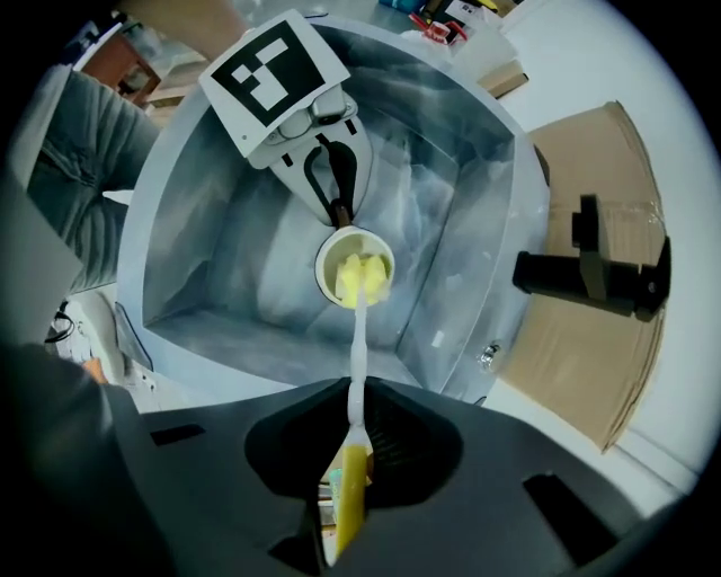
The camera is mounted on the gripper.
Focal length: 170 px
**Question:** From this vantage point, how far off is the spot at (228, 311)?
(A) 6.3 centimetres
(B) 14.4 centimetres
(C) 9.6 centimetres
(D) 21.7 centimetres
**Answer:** D

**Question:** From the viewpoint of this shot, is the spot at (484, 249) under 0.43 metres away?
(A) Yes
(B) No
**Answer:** A

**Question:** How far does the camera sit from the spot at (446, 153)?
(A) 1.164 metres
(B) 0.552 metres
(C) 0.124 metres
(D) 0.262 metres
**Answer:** D

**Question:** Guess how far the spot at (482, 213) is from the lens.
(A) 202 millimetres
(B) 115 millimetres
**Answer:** A

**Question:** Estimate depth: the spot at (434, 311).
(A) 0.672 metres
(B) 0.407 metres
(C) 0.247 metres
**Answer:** C

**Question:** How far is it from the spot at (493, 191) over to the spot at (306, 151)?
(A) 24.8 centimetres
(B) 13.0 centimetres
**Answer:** A

